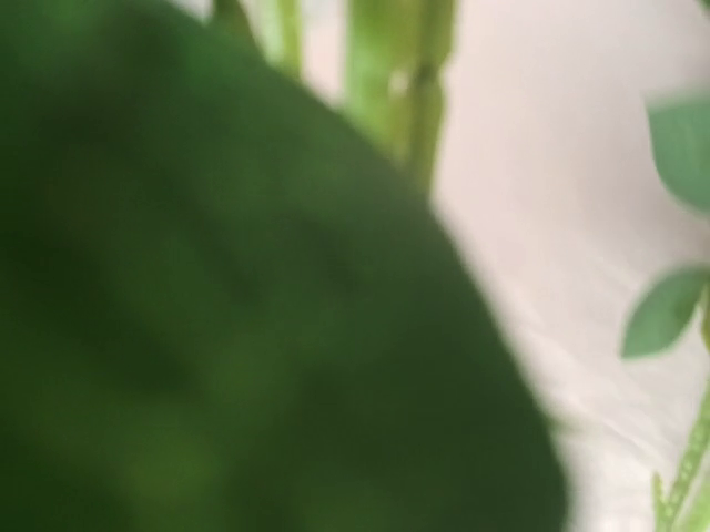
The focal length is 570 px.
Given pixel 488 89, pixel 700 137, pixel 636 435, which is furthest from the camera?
pixel 488 89

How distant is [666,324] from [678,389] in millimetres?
37

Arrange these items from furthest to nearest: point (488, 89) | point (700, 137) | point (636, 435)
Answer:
point (488, 89)
point (636, 435)
point (700, 137)

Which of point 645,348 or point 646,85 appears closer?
point 645,348

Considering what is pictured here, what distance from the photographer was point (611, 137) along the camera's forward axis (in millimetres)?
176

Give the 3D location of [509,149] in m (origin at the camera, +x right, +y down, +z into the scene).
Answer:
(0.058, -0.042, 0.198)

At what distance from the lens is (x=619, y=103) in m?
0.176

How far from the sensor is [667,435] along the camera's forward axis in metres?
0.156

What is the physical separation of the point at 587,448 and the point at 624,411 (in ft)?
0.056

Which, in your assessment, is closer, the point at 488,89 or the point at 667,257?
the point at 667,257

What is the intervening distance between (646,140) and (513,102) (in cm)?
5.1

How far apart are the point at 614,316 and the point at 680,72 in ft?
0.273

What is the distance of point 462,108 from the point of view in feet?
0.694

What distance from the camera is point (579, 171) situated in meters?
0.182

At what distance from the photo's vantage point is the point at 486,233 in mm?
200

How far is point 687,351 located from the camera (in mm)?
156

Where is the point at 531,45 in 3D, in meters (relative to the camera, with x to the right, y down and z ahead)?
(0.068, -0.082, 0.197)

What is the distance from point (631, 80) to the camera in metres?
0.174

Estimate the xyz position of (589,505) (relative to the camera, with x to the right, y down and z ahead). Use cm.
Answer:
(7.8, 7.8, 16.8)

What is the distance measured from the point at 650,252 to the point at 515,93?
0.076 meters

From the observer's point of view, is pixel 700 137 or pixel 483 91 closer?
pixel 700 137

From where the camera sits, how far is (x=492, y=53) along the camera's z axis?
0.676 feet

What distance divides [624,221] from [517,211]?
3.7 centimetres
